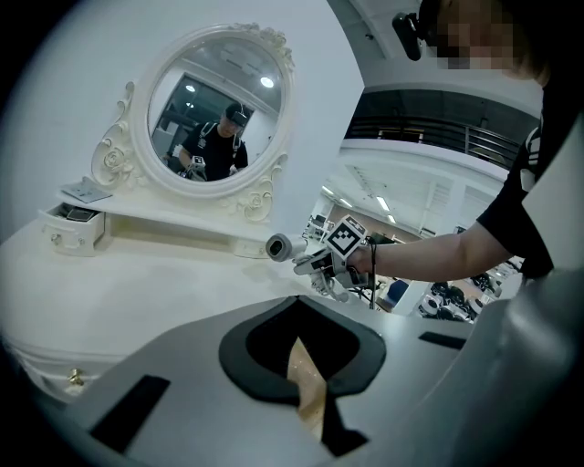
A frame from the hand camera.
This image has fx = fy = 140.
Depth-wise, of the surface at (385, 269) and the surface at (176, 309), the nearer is the surface at (176, 309).
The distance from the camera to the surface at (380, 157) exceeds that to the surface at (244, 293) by 1.89m.
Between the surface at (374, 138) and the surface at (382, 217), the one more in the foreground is the surface at (374, 138).
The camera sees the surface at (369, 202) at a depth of 4.18m.
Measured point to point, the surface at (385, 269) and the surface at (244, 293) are 0.34m apart.
